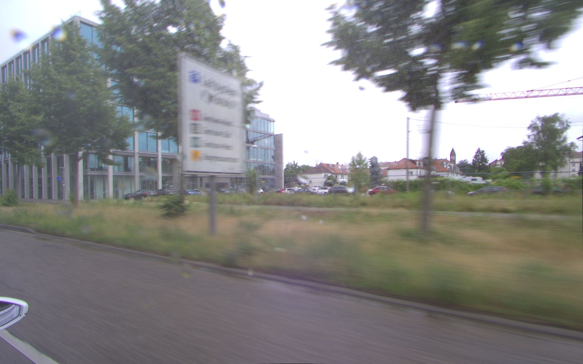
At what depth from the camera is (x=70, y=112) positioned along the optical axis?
56.2 feet

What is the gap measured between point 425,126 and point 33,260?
9.88 m

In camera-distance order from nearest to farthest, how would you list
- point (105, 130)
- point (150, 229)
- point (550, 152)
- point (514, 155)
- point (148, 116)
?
1. point (150, 229)
2. point (148, 116)
3. point (105, 130)
4. point (550, 152)
5. point (514, 155)

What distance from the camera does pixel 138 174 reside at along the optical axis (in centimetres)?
4819

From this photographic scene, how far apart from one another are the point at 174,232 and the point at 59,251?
273cm

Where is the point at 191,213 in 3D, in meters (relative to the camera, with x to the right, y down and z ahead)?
(-4.81, 1.18, 14.31)

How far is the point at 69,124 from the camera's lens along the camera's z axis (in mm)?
18671

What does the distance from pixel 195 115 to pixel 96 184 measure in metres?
45.8

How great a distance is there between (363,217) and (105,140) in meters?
16.5

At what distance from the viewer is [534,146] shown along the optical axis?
153ft

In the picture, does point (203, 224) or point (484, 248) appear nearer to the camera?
point (484, 248)

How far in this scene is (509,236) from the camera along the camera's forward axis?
8.53 m

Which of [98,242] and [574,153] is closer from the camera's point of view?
[98,242]

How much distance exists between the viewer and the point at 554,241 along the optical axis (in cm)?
807

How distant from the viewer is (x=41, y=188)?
53914 mm

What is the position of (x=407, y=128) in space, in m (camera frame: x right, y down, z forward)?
(12.86, -6.30, 33.02)

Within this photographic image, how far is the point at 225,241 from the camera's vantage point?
7.49 metres

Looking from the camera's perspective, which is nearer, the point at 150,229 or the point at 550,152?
the point at 150,229

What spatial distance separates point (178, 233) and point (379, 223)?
6.51m

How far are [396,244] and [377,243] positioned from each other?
1.44 feet

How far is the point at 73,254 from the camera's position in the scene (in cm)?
709

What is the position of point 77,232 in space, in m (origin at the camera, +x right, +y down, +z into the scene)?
(-6.68, 1.34, 9.29)

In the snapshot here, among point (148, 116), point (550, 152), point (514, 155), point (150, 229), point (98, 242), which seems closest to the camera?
point (98, 242)
